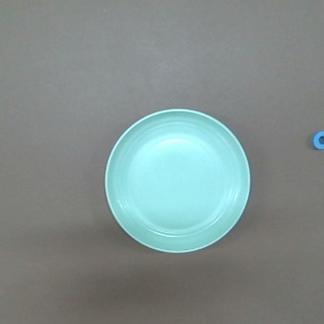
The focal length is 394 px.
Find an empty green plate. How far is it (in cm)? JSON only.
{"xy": [177, 180], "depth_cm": 55.6}
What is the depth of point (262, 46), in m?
0.525
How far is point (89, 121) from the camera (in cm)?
54.6
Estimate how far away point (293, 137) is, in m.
0.548
